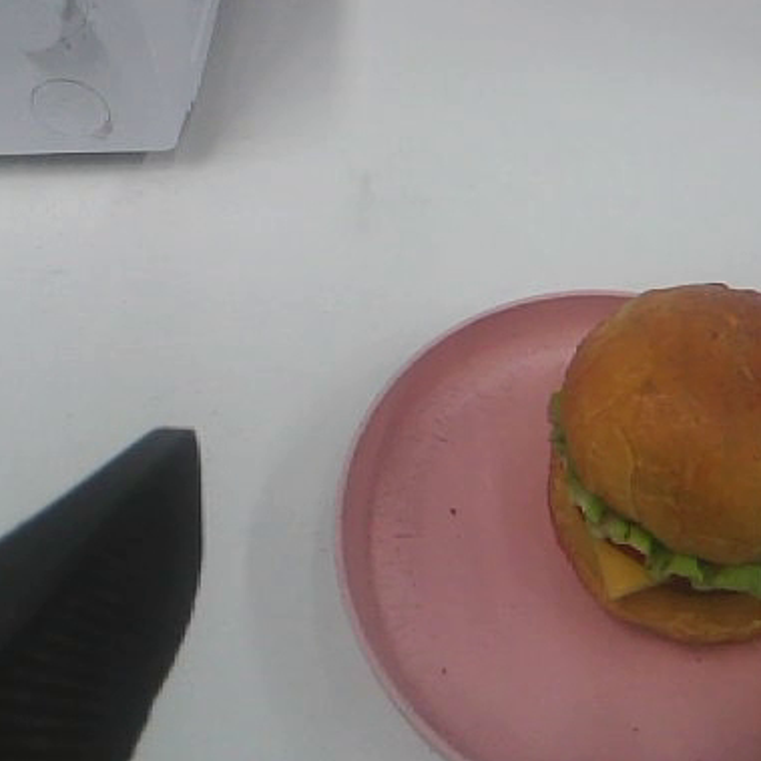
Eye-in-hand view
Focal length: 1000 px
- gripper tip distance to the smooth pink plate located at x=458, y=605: 26 cm
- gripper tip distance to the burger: 19 cm
